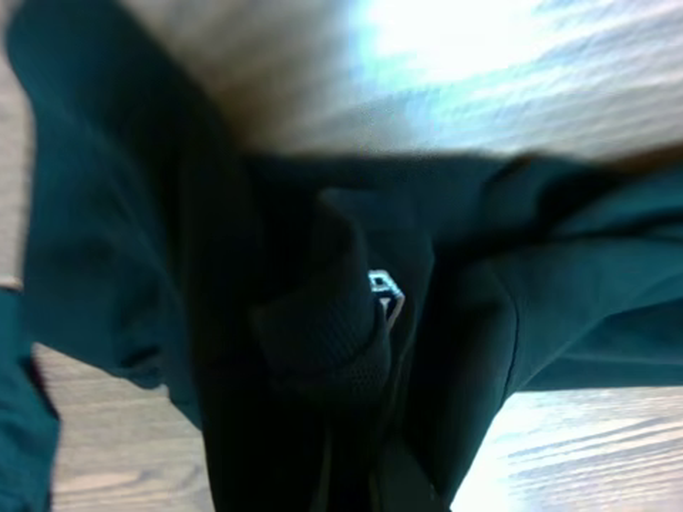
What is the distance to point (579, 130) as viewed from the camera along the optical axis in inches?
8.87

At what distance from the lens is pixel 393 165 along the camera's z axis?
233 mm

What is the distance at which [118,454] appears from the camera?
322mm

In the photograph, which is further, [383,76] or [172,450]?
[172,450]

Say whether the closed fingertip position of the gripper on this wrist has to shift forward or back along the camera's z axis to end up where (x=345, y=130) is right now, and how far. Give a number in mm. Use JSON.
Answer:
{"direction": "forward", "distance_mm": 131}

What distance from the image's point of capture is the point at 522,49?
0.210 m

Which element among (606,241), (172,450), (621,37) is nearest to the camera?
(621,37)

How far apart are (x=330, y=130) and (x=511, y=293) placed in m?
0.122

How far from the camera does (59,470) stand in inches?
12.93

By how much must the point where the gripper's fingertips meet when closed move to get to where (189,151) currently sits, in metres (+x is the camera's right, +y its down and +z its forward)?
(-0.071, -0.082, 0.119)

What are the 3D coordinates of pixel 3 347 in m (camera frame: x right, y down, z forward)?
(-0.201, 0.055, 0.276)

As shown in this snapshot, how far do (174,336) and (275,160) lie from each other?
0.353 ft

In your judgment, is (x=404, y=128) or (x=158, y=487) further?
(x=158, y=487)

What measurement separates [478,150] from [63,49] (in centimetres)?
19.8

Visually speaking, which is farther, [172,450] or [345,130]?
[172,450]

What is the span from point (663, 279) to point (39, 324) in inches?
13.50

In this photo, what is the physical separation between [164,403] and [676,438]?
0.352m

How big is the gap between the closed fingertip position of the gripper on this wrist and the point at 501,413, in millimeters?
247

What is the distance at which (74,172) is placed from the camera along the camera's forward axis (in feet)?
0.752

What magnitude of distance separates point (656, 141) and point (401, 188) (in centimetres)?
13.0

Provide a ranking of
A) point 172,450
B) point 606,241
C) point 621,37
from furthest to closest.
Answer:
point 172,450 → point 606,241 → point 621,37

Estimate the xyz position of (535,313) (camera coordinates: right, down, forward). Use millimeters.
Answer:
(101, 30, 237)

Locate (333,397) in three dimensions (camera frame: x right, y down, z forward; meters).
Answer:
(-0.001, 0.028, 0.090)

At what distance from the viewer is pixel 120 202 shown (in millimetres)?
231

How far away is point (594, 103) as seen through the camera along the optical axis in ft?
0.722

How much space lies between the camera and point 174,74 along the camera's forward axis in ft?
0.698

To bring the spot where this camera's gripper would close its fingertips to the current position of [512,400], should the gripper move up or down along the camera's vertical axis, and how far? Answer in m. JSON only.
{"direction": "down", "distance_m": 0.061}
